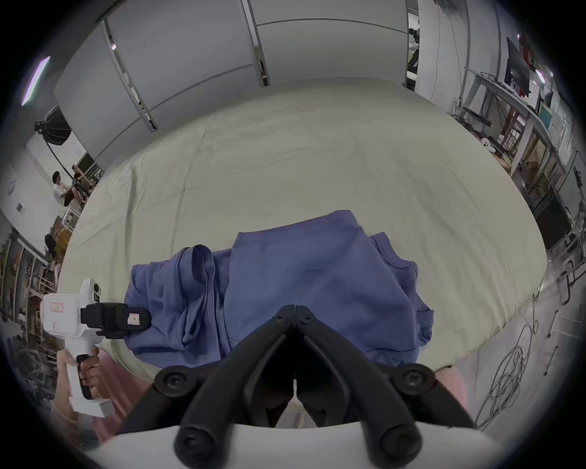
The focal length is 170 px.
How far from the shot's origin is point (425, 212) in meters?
0.213

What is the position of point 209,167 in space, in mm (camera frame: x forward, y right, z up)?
(338, -185, 148)

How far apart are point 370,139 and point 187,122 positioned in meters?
0.766

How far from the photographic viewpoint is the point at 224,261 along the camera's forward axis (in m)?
0.219

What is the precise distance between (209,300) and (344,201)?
0.229 m

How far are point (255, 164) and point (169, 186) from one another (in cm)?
22.6

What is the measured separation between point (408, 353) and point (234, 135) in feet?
1.762

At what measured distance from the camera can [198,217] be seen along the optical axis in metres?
0.273

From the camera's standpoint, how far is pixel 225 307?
7.30 inches

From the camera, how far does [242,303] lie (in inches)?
7.19

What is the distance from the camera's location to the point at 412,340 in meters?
0.119

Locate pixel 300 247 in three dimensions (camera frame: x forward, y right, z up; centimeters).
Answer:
(20.2, 0.9, -1.5)

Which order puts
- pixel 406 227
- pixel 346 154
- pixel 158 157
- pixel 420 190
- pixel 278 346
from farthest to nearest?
pixel 158 157
pixel 346 154
pixel 420 190
pixel 406 227
pixel 278 346

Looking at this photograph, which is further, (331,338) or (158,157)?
(158,157)

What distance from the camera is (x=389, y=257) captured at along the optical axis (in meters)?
0.180

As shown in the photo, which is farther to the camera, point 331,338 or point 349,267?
point 349,267

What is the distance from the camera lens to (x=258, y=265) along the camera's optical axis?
20.0 centimetres

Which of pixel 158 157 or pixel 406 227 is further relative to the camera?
pixel 158 157

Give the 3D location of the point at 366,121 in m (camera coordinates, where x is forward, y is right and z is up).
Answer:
(0.351, 0.185, 0.285)

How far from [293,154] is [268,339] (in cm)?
31.4

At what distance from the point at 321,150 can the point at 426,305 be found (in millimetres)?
305

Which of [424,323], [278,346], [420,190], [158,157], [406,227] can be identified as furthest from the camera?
[158,157]

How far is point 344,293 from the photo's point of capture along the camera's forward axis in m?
0.160
